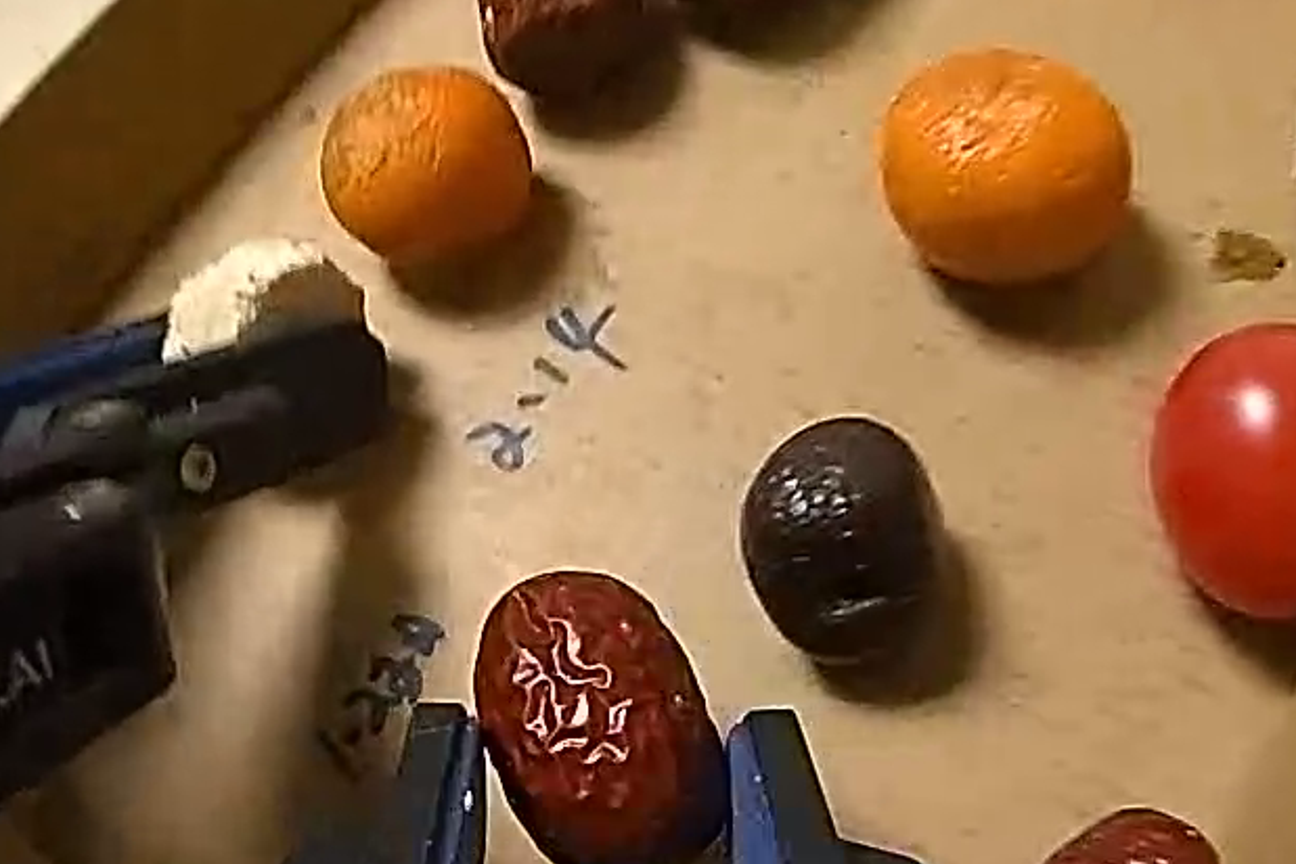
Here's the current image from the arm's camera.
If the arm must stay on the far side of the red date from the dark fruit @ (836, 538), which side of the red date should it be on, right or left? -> left
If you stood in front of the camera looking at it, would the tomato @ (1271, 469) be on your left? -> yes
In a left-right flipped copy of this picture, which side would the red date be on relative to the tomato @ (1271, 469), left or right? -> right
